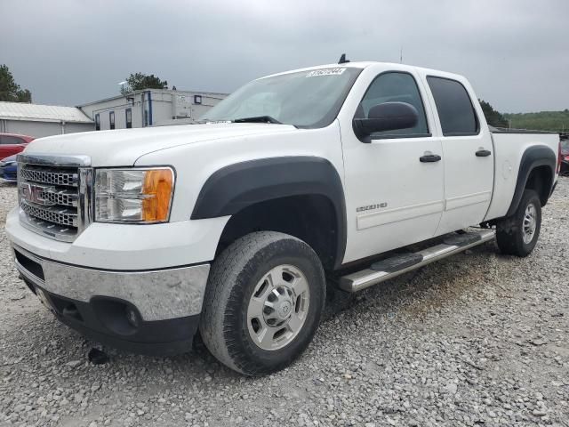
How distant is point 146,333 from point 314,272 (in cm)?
100

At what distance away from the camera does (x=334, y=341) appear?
310 centimetres

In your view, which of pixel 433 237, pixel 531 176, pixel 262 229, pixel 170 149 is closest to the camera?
pixel 170 149

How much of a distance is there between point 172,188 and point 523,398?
6.96 feet

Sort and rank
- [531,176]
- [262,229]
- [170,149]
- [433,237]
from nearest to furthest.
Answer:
1. [170,149]
2. [262,229]
3. [433,237]
4. [531,176]

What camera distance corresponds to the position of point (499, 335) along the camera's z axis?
127 inches

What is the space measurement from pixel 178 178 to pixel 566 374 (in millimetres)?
2472

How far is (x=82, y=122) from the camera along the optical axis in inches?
1265

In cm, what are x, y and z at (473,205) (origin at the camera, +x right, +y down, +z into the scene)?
(166, -7, 404)

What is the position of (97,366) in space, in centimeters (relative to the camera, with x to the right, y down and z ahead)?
(-111, 91, 273)

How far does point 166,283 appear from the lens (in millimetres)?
2137

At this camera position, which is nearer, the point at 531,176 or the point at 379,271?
the point at 379,271

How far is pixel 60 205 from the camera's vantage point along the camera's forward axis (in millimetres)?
2385

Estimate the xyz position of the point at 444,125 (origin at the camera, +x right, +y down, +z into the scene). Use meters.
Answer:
(1.32, -0.72, 3.80)

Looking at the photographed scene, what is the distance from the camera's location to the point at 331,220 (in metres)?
2.86

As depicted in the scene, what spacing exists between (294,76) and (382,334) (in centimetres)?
204

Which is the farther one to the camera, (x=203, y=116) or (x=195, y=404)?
(x=203, y=116)

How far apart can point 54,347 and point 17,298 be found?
3.88 ft

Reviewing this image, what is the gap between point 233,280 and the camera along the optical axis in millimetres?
2330

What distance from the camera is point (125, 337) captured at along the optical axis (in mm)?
2236

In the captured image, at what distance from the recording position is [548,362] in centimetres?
284

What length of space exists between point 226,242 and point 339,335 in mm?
1085

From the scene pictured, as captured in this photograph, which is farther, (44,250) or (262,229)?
(262,229)
